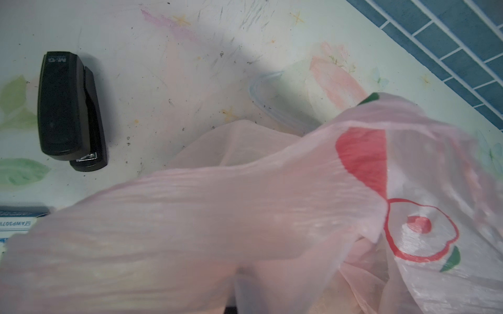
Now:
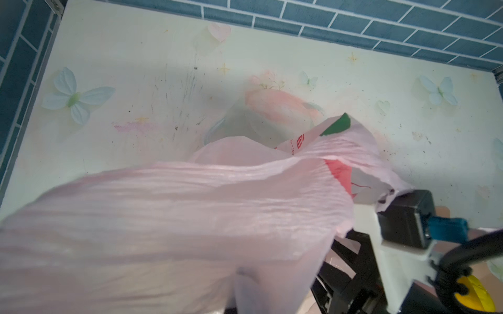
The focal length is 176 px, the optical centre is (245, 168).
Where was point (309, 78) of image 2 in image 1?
[380, 78]
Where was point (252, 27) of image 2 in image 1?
out of view
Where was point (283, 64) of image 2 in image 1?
[359, 48]
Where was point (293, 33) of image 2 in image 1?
[374, 23]
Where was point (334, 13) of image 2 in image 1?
[429, 20]
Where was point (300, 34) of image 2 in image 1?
[381, 29]
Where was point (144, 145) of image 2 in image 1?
[173, 54]
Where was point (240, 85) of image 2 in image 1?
[308, 46]
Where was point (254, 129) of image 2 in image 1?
[311, 102]
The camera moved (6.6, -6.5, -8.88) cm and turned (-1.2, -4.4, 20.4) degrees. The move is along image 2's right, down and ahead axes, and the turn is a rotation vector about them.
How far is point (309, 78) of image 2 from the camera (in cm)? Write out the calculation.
In image 1: (380, 78)
Lens distortion: small, but non-square pixels can throw off triangulation
Depth ≈ 41.4 cm
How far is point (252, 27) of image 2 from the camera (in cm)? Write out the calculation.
In image 1: out of view, so can't triangulate
Depth ≈ 42.4 cm
